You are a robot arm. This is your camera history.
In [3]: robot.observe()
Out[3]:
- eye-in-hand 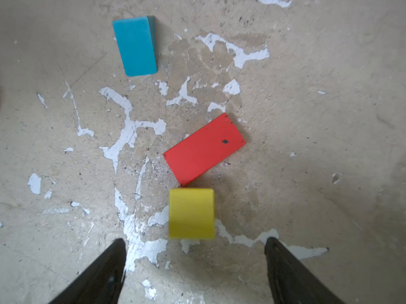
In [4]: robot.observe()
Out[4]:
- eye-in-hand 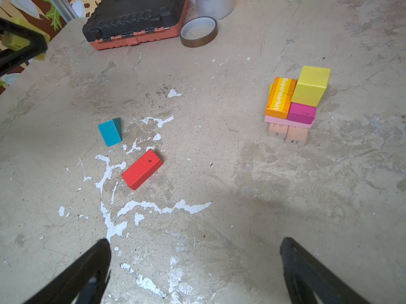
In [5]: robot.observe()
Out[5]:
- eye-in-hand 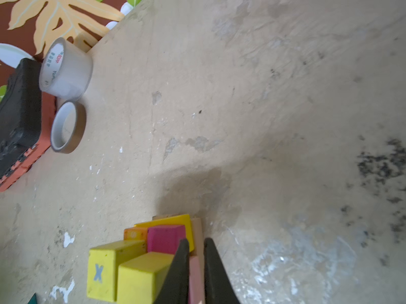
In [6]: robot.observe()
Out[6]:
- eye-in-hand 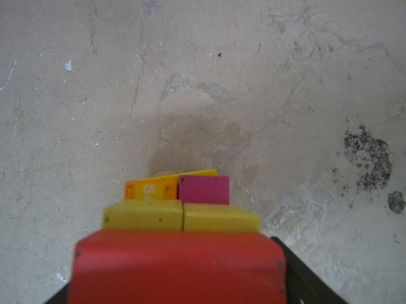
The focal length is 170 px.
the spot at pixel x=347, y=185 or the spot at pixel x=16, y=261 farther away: The spot at pixel x=347, y=185
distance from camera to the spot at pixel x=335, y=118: 166 millimetres
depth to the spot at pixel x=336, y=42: 177 millimetres
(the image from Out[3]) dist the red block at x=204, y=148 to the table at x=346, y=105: 131 millimetres
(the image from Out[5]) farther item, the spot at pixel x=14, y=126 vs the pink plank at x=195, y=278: The spot at pixel x=14, y=126
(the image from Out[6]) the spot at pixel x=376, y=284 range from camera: 154 millimetres
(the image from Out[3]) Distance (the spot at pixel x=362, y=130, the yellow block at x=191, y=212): 157 millimetres
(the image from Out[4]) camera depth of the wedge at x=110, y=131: 304 millimetres
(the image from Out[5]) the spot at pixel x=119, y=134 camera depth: 243 millimetres
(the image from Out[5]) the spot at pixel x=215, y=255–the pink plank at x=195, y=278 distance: 77 millimetres
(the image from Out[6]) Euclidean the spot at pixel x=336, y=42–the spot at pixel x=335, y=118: 74 millimetres
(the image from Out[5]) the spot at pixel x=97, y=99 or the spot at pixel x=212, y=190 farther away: The spot at pixel x=97, y=99
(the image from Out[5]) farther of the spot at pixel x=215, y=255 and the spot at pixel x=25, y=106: The spot at pixel x=25, y=106
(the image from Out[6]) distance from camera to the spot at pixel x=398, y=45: 188 millimetres
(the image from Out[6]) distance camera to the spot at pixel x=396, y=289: 156 millimetres
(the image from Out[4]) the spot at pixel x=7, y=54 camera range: 180 millimetres
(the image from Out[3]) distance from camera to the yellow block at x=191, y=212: 114 millimetres
